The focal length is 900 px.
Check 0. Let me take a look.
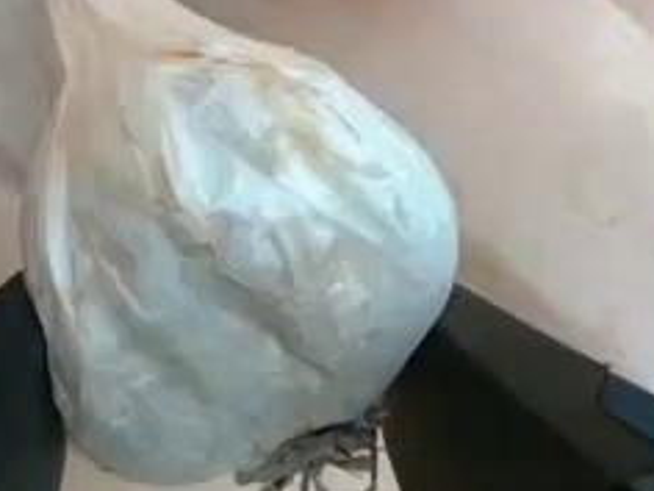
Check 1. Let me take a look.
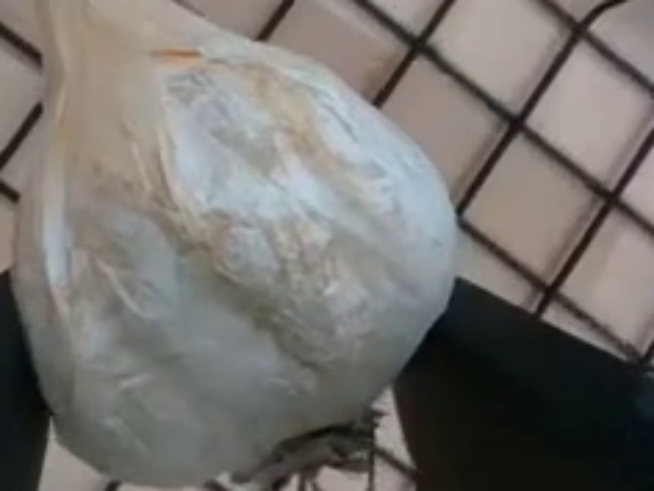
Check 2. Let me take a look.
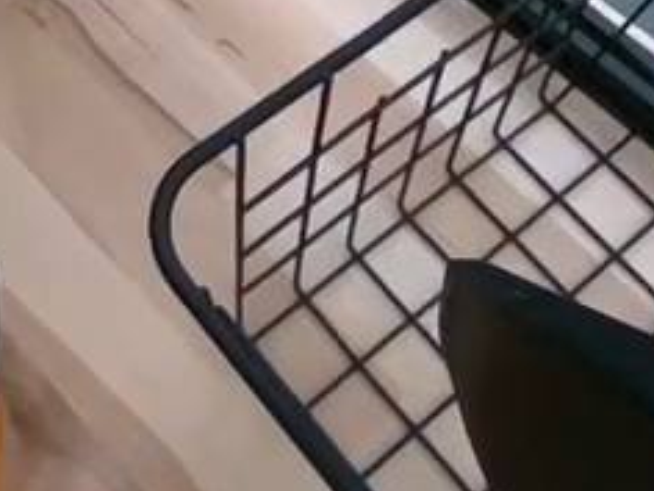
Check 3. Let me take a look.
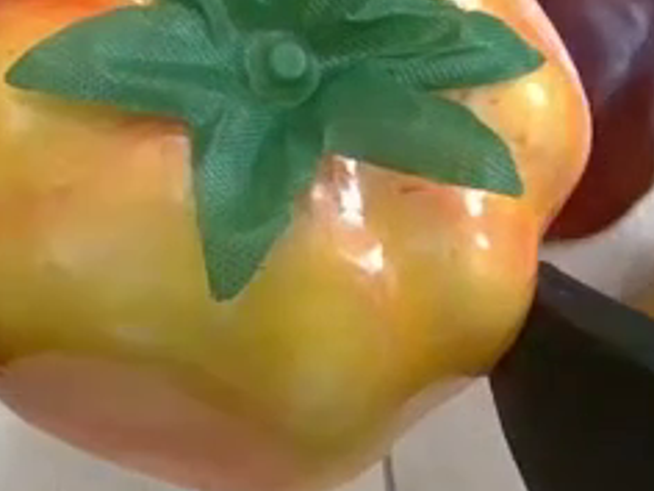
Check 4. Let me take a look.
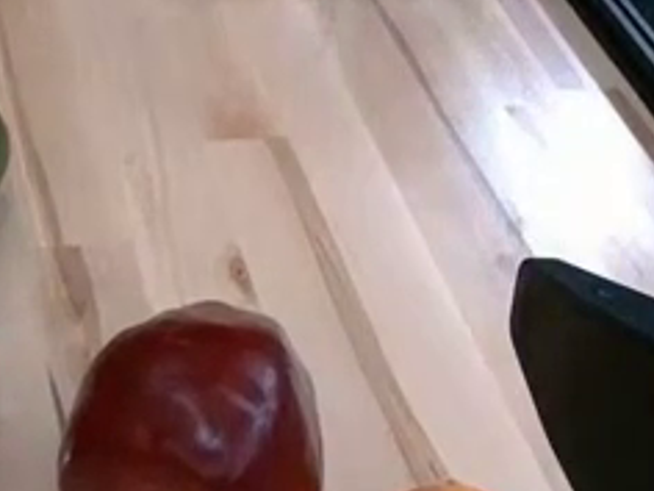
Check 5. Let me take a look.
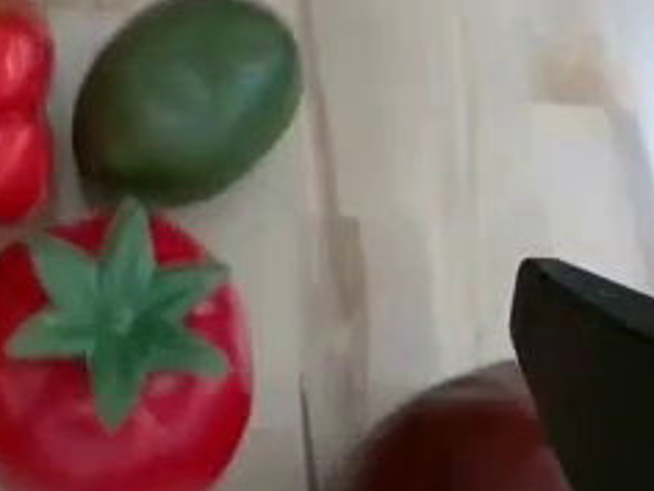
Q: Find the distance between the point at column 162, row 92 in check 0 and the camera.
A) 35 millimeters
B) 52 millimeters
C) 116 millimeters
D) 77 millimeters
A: D)
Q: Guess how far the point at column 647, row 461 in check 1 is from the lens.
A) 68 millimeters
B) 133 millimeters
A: A)
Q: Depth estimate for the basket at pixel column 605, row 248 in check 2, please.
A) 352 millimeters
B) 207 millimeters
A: A)
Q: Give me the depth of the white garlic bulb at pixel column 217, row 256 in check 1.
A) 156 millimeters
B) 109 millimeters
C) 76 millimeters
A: C)
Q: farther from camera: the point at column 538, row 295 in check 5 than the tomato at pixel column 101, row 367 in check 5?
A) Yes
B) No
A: B)
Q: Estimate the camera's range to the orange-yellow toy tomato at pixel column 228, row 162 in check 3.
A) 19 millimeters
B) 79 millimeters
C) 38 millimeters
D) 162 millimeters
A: B)
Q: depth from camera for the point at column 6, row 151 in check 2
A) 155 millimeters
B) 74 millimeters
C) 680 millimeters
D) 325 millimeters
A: D)
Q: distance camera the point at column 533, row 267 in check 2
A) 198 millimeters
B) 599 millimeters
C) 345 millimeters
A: C)
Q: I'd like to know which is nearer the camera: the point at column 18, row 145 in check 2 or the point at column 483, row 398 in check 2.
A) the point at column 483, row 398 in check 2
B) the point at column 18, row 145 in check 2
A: A)
